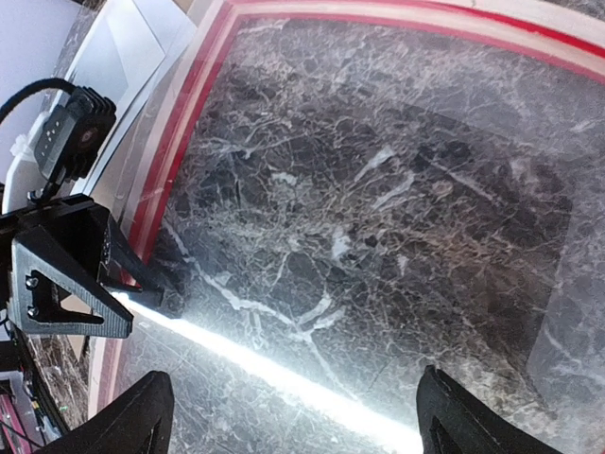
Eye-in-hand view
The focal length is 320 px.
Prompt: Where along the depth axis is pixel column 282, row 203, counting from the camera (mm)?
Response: 168 millimetres.

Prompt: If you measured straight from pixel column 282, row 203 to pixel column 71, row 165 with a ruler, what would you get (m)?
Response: 0.125 metres.

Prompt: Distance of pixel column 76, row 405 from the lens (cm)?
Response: 30.4 centimetres.

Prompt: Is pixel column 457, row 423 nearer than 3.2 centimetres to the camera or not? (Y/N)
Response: N.

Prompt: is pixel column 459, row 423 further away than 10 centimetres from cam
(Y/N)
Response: N.

